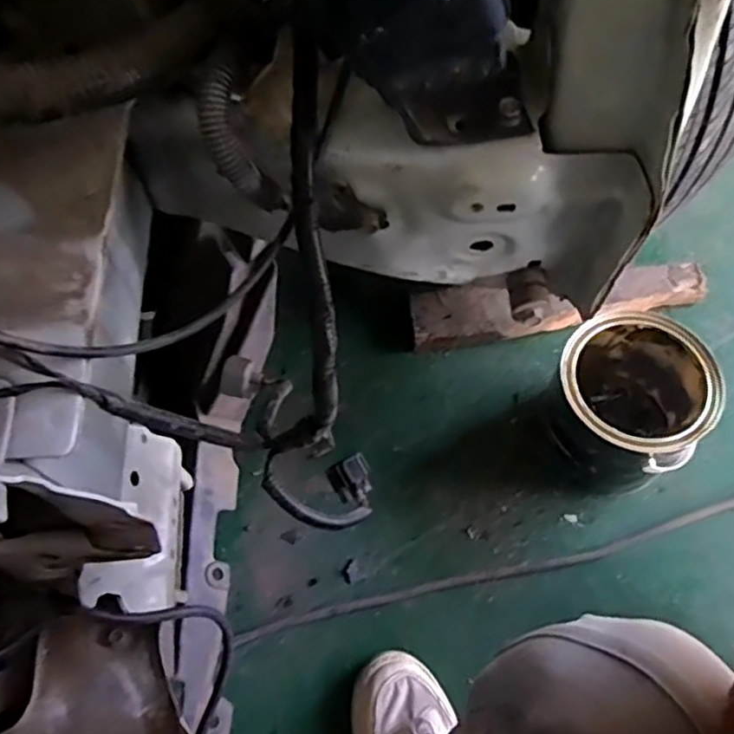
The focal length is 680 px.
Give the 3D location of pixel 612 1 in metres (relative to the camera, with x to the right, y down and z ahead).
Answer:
(0.097, -0.144, 0.271)

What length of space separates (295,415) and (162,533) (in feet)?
1.21

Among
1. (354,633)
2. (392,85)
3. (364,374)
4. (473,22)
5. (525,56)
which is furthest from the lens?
(364,374)

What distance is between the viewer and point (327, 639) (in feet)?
2.43

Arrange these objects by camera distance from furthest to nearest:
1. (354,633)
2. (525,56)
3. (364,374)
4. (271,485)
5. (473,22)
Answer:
1. (364,374)
2. (354,633)
3. (271,485)
4. (525,56)
5. (473,22)

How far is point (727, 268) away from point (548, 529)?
0.45 m

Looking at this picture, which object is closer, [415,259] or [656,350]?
[415,259]

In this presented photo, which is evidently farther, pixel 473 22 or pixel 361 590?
pixel 361 590

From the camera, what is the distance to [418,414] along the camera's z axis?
86.1 centimetres

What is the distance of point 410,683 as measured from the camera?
2.211ft

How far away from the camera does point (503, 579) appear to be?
76.0 cm

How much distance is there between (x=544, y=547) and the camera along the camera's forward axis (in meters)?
0.78

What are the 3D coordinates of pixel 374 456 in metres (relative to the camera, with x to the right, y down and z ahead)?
(0.010, 0.108, 0.823)

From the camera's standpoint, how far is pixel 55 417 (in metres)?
0.24

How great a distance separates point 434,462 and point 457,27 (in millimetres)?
650

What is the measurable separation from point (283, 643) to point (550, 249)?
576mm

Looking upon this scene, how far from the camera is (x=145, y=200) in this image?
1.250ft

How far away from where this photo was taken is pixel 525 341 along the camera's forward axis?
893 mm

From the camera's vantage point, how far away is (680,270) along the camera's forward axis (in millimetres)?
897

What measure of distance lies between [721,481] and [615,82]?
0.64m

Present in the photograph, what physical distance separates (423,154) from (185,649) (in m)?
0.52

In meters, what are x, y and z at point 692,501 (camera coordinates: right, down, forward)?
(0.374, 0.154, 0.781)

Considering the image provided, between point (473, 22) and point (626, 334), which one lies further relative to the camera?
point (626, 334)
